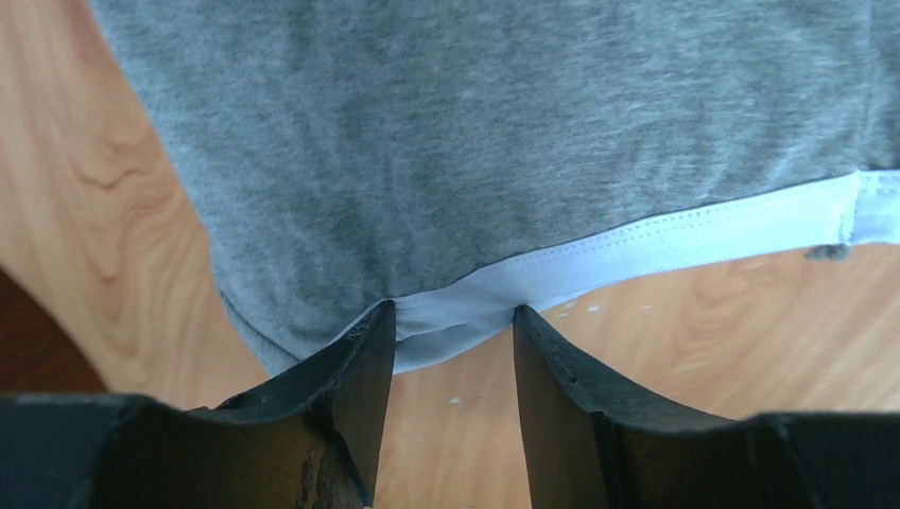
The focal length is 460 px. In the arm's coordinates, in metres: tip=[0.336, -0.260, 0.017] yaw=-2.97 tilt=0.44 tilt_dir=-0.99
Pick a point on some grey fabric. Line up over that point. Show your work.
Grey fabric: at (411, 138)
Where the gripper would land: (453, 312)
Gap right in the picture ≈ -0.011 m
Gap up in the picture ≈ 0.058 m
Picture right, in the arm's axes = (cos(yaw), sin(yaw)) = (cos(-2.97), sin(-2.97)) = (-0.985, -0.171)
Picture up, in the arm's axes = (-sin(yaw), cos(yaw)) = (0.171, -0.985)
Move = gap right * picture right + gap up * picture up = -0.011 * (-0.985, -0.171) + 0.058 * (0.171, -0.985) = (0.021, -0.055) m
Goal = tip + move = (0.336, -0.260) + (0.021, -0.055) = (0.357, -0.315) m
Length of the move = sqrt(0.021^2 + (-0.055)^2) = 0.059 m
Lined up before moving (within 0.02 m)? 0.059 >= 0.02, so no
